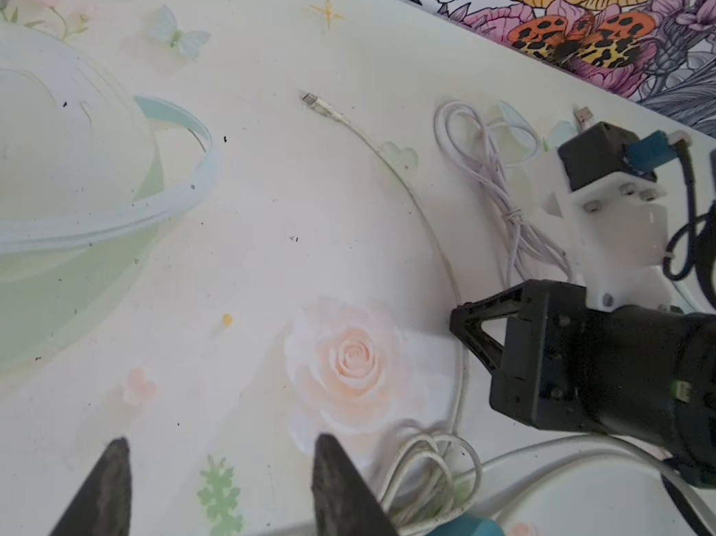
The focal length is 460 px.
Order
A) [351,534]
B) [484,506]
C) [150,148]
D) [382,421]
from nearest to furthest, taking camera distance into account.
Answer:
[351,534], [150,148], [382,421], [484,506]

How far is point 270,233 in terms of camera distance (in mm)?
296

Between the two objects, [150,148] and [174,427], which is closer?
[174,427]

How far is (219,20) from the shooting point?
1.036ft

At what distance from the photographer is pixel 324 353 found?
0.976 feet

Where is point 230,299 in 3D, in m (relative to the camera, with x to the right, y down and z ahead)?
(-0.076, 0.018, 0.268)

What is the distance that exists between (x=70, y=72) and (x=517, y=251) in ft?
1.195

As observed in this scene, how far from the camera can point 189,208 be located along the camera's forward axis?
0.265 m

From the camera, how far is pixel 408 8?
1.483 ft

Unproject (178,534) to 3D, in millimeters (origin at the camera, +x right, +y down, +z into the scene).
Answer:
(-87, 119, 222)

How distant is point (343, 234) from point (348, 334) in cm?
6.4

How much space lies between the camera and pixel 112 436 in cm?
21.2

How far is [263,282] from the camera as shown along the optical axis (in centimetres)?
28.4

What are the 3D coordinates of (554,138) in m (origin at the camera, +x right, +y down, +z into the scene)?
(0.185, -0.125, 0.520)

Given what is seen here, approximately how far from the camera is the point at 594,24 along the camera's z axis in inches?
21.80

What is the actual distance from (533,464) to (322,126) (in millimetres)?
261

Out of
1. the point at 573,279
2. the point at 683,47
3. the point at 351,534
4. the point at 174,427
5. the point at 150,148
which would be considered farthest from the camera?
the point at 683,47

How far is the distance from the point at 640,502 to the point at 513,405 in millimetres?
218

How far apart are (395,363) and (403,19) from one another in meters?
0.302

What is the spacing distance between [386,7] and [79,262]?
35.7 cm

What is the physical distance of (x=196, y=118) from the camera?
284 millimetres

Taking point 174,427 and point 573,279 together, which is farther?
point 573,279
